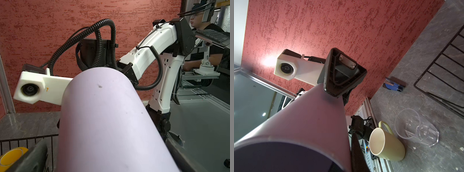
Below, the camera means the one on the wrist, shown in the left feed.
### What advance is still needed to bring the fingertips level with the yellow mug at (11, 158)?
5.5 inches

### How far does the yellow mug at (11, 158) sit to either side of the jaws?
9.4 inches left

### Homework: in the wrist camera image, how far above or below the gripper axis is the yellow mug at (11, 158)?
9.4 inches down

